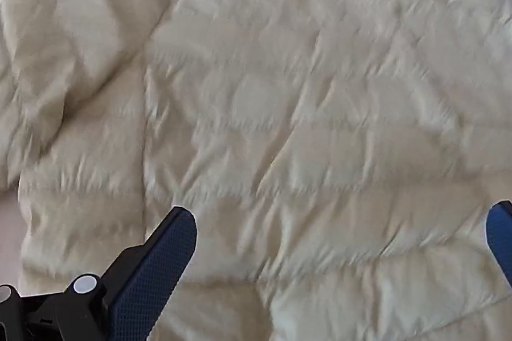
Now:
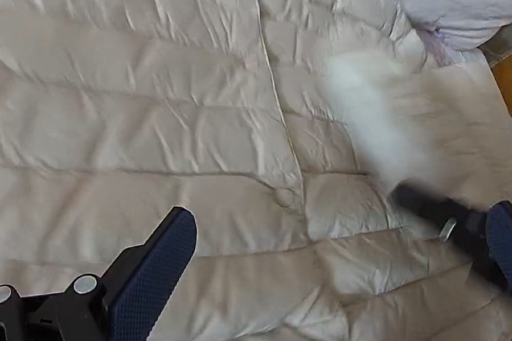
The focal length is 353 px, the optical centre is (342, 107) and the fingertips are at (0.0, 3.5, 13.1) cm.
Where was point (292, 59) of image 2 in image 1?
[429, 40]
